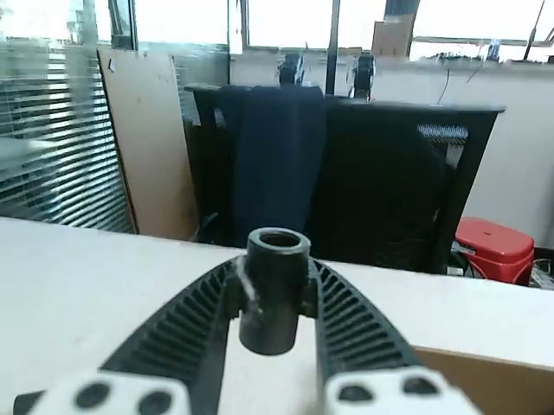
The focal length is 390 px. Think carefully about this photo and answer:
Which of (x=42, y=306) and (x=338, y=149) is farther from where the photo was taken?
(x=338, y=149)

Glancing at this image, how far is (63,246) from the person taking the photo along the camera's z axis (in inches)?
19.94

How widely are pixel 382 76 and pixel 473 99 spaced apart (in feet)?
1.639

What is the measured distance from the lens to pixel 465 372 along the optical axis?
0.909 feet

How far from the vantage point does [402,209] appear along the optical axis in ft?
2.319

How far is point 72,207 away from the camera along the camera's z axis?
1071 mm

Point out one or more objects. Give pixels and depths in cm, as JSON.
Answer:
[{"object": "cardboard box", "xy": [485, 380], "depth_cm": 27.7}]

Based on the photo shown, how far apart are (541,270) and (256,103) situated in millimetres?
2245

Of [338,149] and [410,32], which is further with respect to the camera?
[410,32]

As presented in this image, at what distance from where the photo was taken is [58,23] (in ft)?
3.183

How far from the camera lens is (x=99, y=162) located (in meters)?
1.162

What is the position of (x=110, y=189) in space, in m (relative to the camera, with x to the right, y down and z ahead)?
(-0.541, -0.056, 1.214)

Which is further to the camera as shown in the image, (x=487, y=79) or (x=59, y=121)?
(x=487, y=79)

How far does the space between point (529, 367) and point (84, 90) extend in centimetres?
116.8

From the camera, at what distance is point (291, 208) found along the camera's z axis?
21.62 inches

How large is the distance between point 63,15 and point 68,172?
0.396 m

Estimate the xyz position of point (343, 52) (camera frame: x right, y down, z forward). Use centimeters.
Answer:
(27.2, -72.6, 182.7)

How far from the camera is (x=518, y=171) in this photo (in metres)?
2.121
